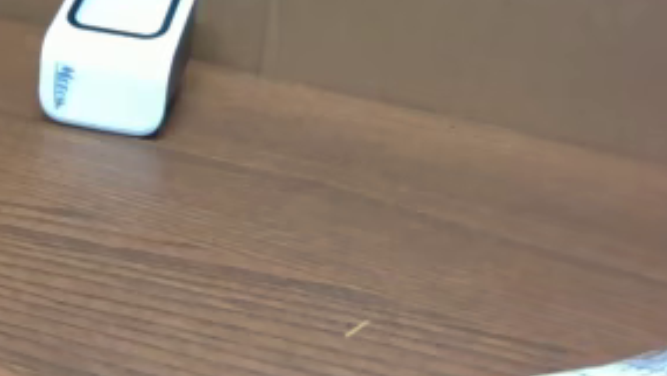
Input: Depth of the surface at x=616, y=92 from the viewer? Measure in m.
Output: 0.590
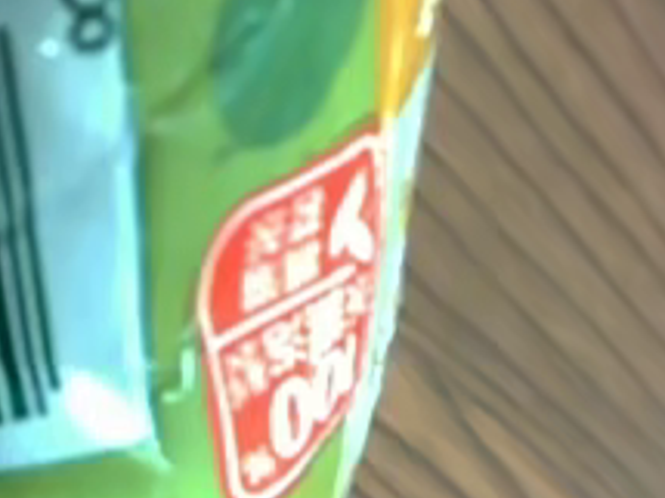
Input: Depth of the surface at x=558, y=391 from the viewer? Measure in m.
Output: 0.203
